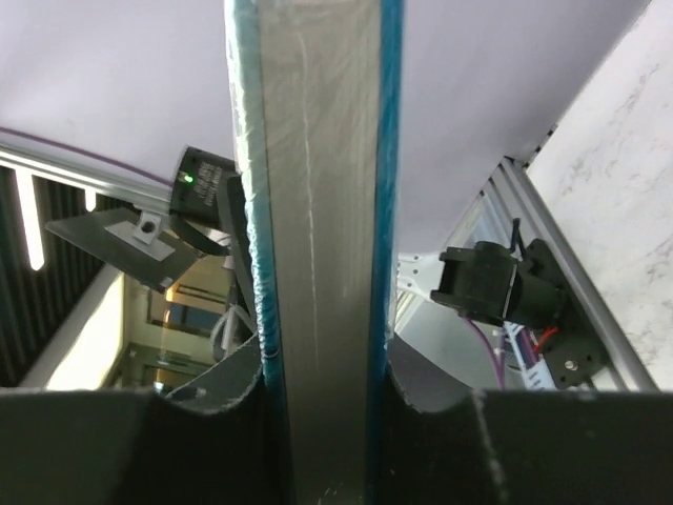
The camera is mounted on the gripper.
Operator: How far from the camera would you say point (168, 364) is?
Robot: 458.8 centimeters
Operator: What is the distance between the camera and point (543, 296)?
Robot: 46.8 centimeters
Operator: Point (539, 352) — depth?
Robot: 49.3 centimeters
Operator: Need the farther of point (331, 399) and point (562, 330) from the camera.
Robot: Point (562, 330)
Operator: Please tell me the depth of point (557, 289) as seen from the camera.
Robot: 48.1 centimeters
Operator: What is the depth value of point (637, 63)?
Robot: 48.1 centimeters
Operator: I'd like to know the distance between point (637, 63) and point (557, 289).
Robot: 28.4 centimeters
